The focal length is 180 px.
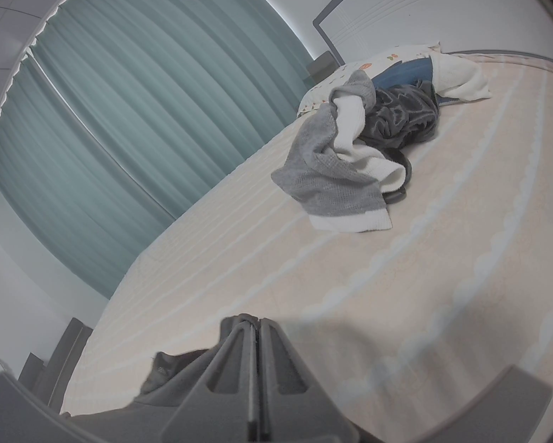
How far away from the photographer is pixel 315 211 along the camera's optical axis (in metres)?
0.254

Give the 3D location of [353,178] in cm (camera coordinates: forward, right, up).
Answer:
(19.6, 8.6, 4.7)

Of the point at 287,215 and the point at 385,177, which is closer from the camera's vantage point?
the point at 385,177

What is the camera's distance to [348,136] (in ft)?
0.635

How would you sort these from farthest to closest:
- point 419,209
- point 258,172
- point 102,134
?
point 102,134 → point 258,172 → point 419,209

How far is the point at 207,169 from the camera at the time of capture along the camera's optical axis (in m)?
1.390

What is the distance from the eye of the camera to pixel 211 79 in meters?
1.092

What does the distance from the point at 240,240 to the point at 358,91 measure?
0.319 metres

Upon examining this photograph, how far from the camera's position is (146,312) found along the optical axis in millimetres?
385

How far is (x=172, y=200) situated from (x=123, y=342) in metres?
1.299

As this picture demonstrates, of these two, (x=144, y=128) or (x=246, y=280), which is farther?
(x=144, y=128)

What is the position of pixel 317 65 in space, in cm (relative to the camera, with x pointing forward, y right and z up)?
(109.5, 32.8, 112.0)

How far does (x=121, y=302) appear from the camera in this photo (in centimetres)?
62.9

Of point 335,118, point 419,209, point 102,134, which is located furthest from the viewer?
point 102,134

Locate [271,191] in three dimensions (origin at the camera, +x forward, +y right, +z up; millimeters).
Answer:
(451, -11, 72)

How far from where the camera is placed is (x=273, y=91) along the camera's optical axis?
124.8 centimetres

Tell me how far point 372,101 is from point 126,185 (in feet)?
5.777

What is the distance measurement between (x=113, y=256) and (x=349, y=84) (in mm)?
2326

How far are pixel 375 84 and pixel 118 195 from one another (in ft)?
6.126

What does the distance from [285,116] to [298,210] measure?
51.52 inches

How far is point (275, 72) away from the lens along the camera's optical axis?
118.0 cm

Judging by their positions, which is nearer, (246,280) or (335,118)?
(335,118)

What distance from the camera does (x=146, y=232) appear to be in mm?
1482
